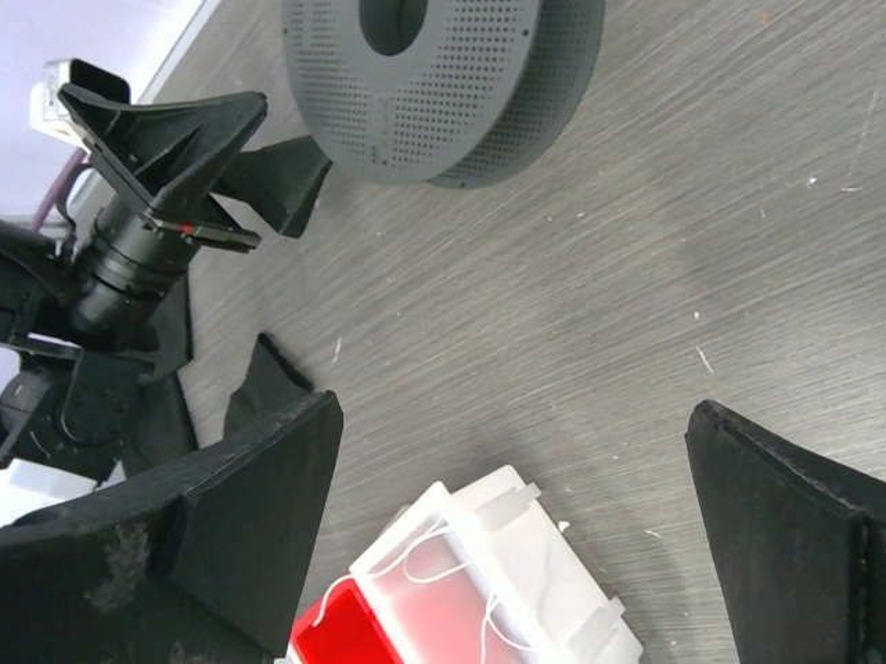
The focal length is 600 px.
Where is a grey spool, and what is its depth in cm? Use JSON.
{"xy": [438, 103], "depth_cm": 32.3}
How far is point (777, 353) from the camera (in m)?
0.31
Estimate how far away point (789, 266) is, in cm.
29.7
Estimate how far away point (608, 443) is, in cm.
37.3
